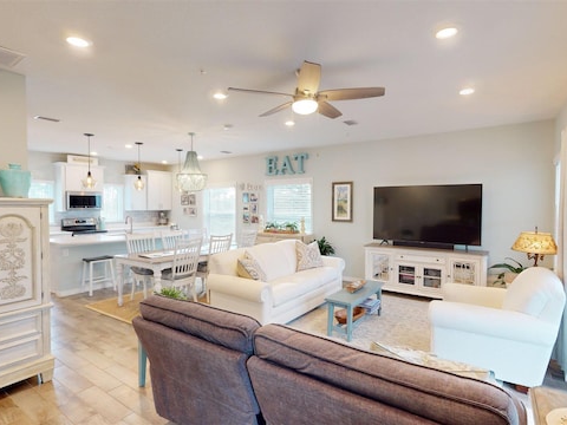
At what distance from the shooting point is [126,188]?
8.38 metres

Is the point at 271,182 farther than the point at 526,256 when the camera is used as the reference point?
Yes

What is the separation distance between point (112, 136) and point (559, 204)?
616cm

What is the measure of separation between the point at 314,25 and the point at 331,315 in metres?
2.77

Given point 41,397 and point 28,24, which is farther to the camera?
point 41,397

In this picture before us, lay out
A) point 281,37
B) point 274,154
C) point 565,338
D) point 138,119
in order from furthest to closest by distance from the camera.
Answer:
point 274,154, point 138,119, point 565,338, point 281,37

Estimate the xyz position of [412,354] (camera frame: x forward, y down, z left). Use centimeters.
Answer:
(168, 75, -68)

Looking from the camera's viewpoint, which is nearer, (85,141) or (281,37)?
(281,37)

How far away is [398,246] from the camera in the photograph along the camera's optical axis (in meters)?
5.37

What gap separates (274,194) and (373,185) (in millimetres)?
2290

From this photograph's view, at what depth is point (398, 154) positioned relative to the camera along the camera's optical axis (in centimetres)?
556

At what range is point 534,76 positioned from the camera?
2.91m

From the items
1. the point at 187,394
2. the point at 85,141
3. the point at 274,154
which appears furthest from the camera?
the point at 274,154

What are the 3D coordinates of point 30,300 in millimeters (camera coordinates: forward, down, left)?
(2657, 722, 2076)

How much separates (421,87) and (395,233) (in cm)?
269

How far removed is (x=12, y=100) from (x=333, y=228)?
5.01m

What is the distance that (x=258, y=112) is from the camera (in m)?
4.09

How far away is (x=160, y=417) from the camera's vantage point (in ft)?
7.43

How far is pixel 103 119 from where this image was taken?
442 centimetres

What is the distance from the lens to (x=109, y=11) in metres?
1.96

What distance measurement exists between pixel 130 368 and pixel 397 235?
4.18 meters

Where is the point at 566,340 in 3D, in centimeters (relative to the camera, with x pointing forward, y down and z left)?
(267, 107, -237)

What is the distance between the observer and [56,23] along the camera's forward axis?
210cm
